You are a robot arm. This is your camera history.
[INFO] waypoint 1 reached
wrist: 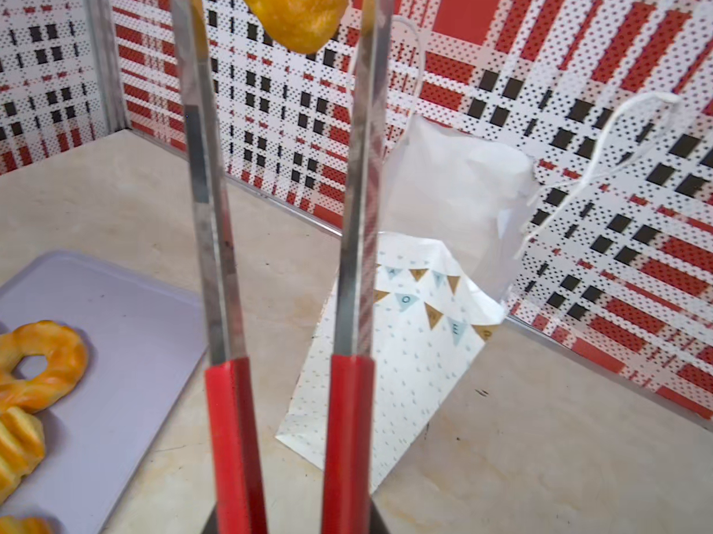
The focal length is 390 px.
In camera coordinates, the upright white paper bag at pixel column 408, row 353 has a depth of 28 centimetres.
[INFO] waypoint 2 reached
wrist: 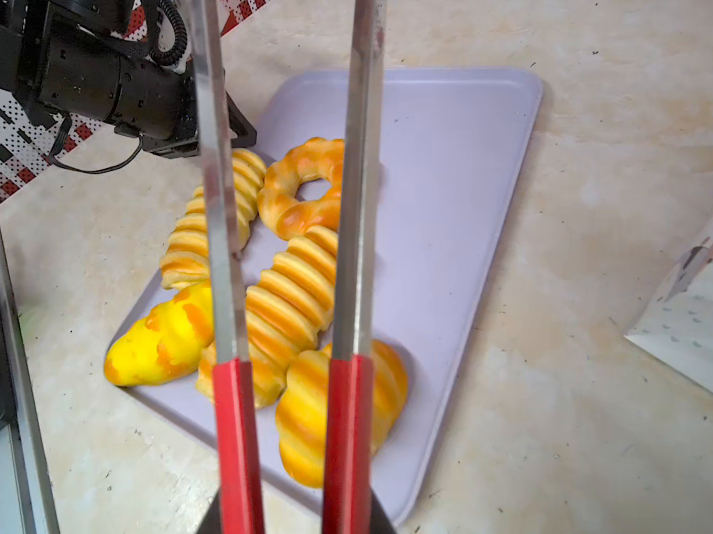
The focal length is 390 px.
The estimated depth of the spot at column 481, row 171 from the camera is 34 centimetres.
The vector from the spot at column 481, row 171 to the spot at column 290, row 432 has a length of 24 centimetres.
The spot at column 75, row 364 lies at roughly 31 centimetres from the camera.
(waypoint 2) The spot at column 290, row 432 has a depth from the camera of 21 centimetres.
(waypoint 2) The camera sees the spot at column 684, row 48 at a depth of 37 centimetres.
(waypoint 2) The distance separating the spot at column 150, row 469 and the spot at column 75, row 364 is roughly 14 centimetres.
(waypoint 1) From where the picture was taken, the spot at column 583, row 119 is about 52 centimetres away.
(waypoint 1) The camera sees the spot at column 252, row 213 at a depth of 67 centimetres.
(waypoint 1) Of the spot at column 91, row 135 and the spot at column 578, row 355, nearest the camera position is the spot at column 578, row 355.
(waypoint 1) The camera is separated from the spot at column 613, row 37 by 47 centimetres.
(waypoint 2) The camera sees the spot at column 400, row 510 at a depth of 22 centimetres.
